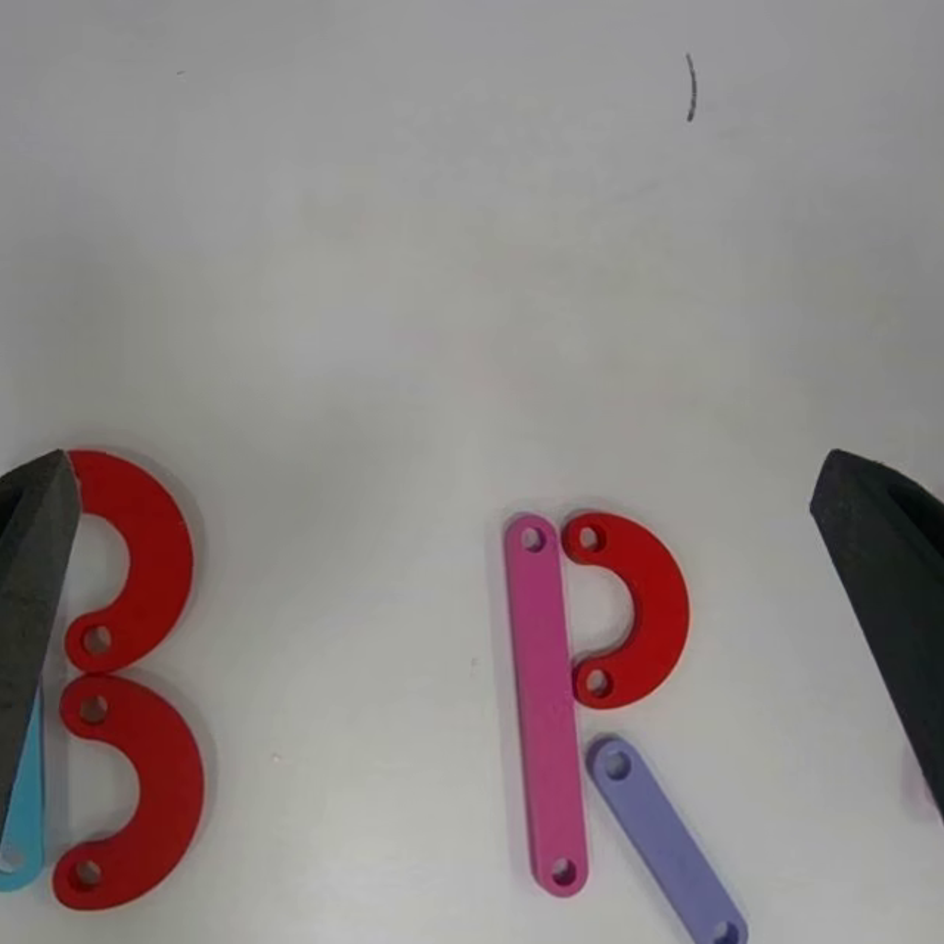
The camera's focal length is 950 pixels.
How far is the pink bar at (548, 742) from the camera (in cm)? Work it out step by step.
Physical size ≈ 13.2 cm
Edge pixels: (529, 513), (562, 895)
Size in pixels = √((562 - 529)² + (895 - 513)²) = 383 px
Depth = focal length × physical size / size in pixels = 950 × 13.2 / 383 = 32.7 cm
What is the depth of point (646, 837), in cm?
33.0
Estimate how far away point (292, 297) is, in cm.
33.6
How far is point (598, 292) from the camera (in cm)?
35.7
